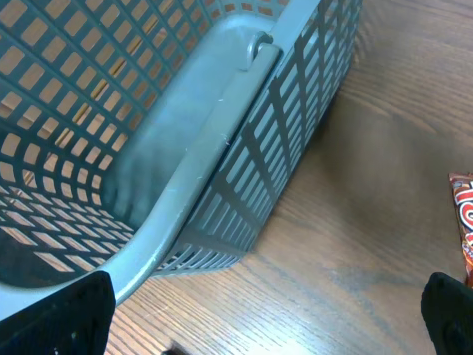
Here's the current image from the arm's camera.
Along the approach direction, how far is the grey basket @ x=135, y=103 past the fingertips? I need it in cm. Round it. 37 cm
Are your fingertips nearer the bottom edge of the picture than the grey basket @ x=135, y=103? yes
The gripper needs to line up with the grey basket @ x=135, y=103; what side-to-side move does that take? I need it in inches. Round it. left 7 in
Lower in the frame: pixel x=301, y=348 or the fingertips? pixel x=301, y=348
